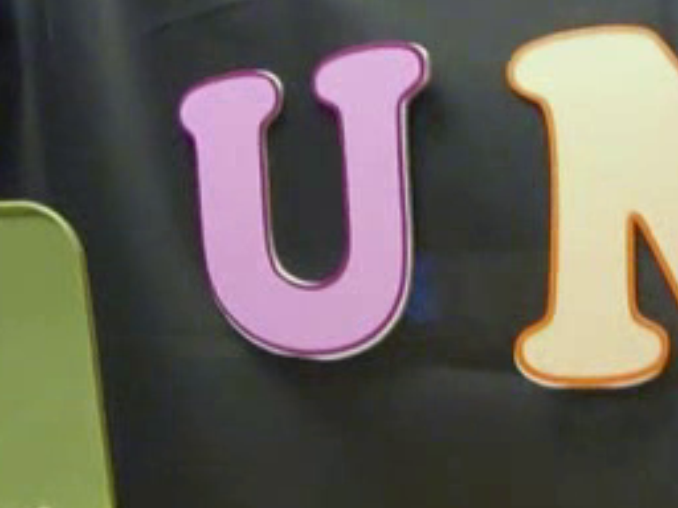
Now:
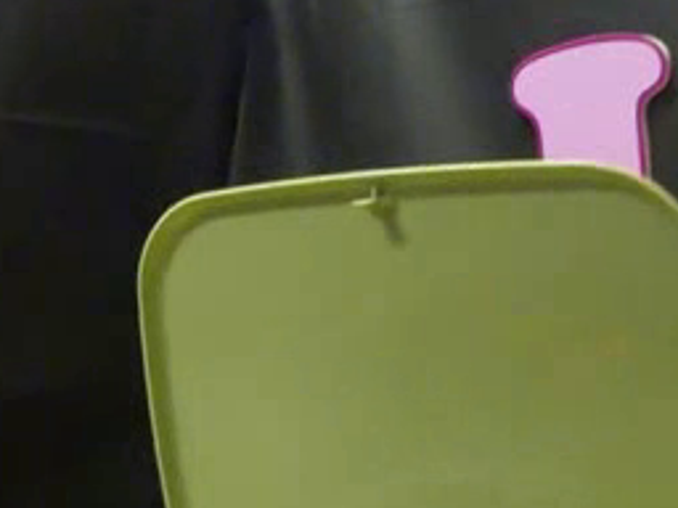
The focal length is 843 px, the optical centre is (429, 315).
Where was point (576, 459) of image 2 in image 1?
[34, 378]
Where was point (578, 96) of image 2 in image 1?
[221, 121]
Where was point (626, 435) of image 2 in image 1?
[70, 384]
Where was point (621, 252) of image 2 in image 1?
[43, 260]
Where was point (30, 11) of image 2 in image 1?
out of view
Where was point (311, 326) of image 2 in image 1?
out of view
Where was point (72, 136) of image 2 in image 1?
out of view
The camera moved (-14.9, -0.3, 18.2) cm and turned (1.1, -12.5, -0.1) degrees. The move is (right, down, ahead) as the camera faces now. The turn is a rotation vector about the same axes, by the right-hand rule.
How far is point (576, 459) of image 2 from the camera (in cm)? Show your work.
Same point in image 1: (34, 378)
Lens distortion: too large to triangulate
Estimated depth ≈ 23.3 cm
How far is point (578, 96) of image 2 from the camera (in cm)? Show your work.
Same point in image 1: (221, 121)
Lens distortion: too large to triangulate
Estimated depth ≈ 62.0 cm
